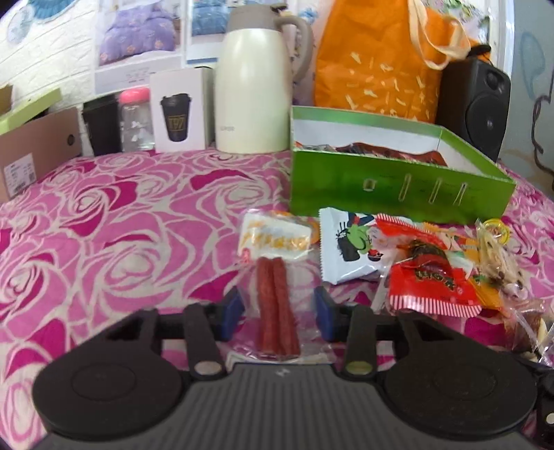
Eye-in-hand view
What's the 3D distance the point at <253, 50> to the point at <256, 165> in m?
0.18 meters

Which is closest to the camera between the point at <422, 150> and the point at <261, 280>?
the point at <261, 280>

Which would the camera see as farther away: the point at <256, 165> or the point at <223, 267>?
the point at <256, 165>

